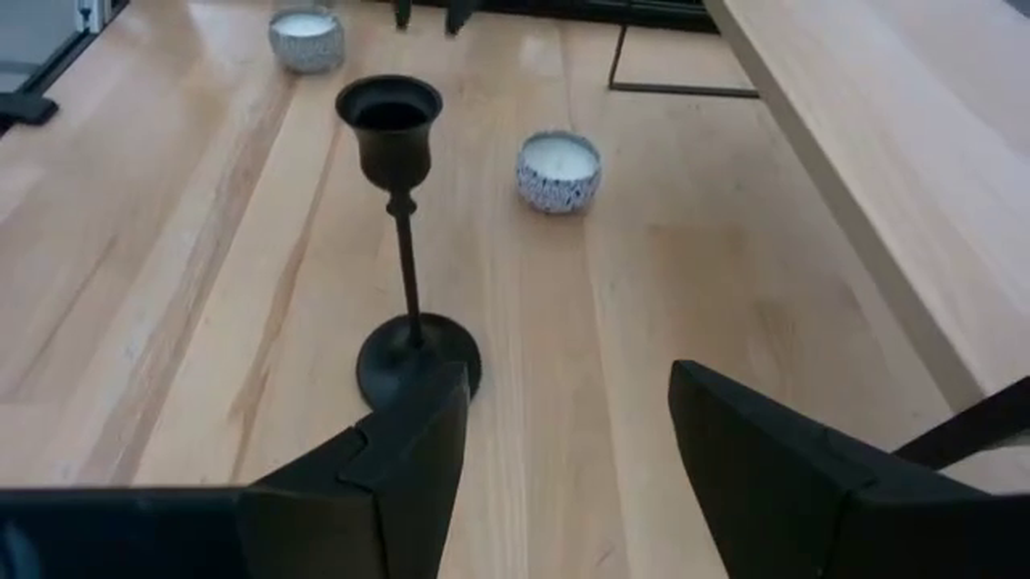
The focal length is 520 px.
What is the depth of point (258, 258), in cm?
32.8
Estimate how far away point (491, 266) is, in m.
0.344
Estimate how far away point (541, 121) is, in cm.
44.7
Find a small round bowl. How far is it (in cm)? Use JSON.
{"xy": [559, 158], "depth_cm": 36.5}
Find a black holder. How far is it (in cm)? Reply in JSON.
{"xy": [388, 105], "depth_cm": 16.6}
